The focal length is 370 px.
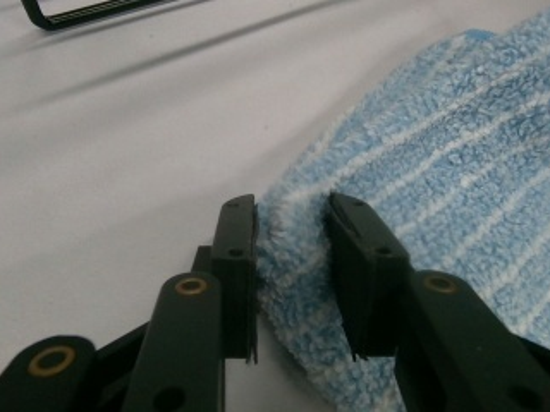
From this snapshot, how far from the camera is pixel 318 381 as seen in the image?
0.085 m

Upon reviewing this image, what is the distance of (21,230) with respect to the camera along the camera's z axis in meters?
0.098

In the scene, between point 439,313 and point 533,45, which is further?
point 533,45

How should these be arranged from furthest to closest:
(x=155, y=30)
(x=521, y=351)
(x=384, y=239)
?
1. (x=155, y=30)
2. (x=384, y=239)
3. (x=521, y=351)

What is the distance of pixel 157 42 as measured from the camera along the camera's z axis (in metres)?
0.134

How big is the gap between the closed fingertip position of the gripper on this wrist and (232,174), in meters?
0.026

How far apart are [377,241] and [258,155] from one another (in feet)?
0.211

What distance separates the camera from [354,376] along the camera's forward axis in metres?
0.084

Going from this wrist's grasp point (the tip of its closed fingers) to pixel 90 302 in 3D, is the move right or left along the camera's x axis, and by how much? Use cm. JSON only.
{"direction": "left", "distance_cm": 5.2}

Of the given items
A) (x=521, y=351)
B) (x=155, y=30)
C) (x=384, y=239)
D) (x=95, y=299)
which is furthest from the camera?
(x=155, y=30)

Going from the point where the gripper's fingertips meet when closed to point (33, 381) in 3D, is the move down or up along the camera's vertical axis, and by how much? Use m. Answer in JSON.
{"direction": "down", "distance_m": 0.017}

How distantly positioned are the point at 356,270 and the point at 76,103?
0.330ft

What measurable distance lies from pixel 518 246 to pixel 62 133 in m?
0.136

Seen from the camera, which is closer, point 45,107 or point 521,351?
point 521,351

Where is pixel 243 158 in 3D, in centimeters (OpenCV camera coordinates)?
(-1.1, -1.6, 12.6)

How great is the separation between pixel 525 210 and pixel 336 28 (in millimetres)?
105

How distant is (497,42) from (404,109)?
0.033m

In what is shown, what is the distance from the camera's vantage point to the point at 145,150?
0.117m

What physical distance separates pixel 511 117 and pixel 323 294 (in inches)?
3.08

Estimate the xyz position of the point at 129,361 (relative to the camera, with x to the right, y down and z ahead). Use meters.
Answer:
(-0.025, 0.027, 0.063)

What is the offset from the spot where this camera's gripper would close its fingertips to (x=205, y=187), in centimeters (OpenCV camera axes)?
(-2.5, -1.3, 0.5)

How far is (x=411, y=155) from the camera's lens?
0.105 meters

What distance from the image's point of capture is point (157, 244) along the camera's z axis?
107 mm

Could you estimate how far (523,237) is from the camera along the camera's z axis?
107mm

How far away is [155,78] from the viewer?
12.8cm

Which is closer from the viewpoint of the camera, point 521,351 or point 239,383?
point 521,351

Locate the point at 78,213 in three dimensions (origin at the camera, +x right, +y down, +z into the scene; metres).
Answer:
(-0.057, 0.002, 0.104)
